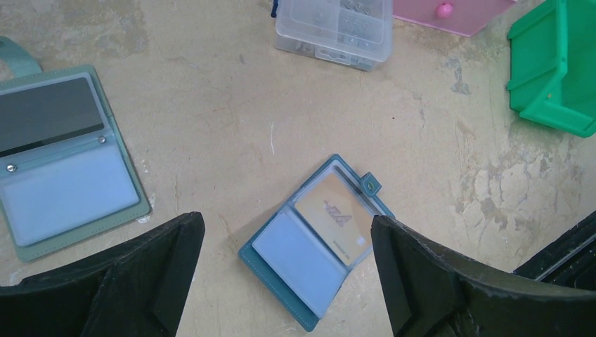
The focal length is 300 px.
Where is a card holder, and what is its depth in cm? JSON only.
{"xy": [303, 253], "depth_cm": 29.9}
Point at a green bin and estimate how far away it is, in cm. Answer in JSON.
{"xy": [551, 87], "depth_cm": 38.3}
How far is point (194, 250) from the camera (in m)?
0.135
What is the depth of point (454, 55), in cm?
43.2
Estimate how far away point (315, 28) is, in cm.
32.6
